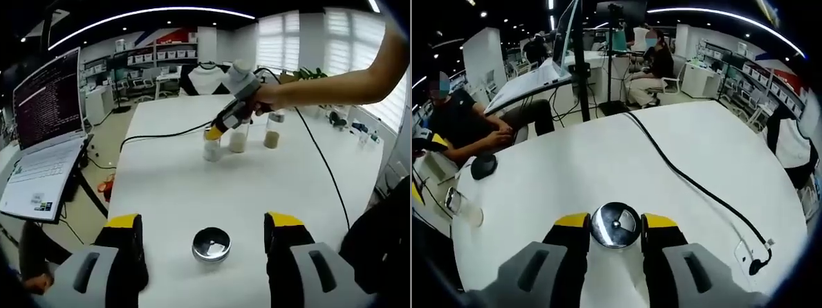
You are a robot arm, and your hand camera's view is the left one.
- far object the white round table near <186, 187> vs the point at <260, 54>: The point at <260, 54>.
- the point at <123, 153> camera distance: 0.44 m.
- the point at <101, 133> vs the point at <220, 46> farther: The point at <220, 46>.
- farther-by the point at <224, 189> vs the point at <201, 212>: 0.05 m.
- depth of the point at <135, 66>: 3.72 m.
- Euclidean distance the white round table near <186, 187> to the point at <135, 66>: 4.99 m.
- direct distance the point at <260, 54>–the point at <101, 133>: 4.31 m.
